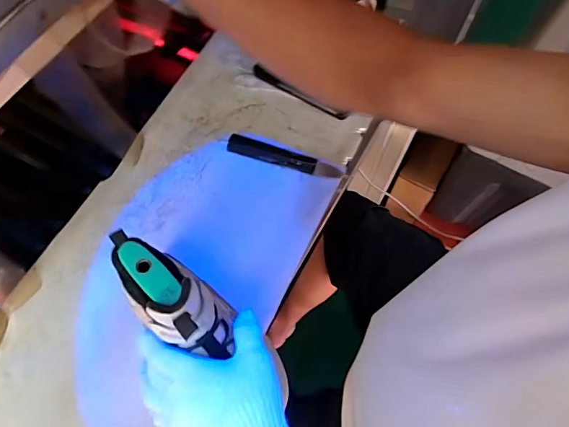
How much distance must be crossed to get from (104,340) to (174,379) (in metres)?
0.177

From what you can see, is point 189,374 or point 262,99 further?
point 262,99

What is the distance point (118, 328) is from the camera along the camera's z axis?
52.0cm

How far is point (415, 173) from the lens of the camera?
108.5cm

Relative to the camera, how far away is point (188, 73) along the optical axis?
642 mm

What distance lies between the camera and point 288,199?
57.5cm

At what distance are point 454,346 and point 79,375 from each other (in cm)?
42.8

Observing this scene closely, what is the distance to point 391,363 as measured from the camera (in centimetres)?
36.4

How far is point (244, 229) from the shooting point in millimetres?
561

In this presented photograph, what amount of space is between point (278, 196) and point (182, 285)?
8.80 inches

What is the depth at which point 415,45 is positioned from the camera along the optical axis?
36.9 centimetres

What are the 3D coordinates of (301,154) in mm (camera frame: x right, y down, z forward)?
(25, -84, 591)

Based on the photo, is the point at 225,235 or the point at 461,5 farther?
the point at 461,5

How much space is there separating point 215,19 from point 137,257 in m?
0.231

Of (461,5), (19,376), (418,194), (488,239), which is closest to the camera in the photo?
(488,239)

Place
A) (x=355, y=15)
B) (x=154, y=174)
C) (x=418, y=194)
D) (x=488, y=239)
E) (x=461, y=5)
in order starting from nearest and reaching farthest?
(x=488, y=239), (x=355, y=15), (x=154, y=174), (x=461, y=5), (x=418, y=194)

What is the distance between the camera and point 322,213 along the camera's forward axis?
22.07 inches

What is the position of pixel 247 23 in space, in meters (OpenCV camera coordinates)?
(-0.031, -0.159, 0.346)

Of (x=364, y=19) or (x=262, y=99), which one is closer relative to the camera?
(x=364, y=19)

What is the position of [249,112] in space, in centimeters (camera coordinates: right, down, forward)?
(-5.4, -15.4, 63.1)

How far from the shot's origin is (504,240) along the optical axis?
303mm

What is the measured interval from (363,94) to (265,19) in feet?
0.373

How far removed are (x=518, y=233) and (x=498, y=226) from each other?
0.83 inches
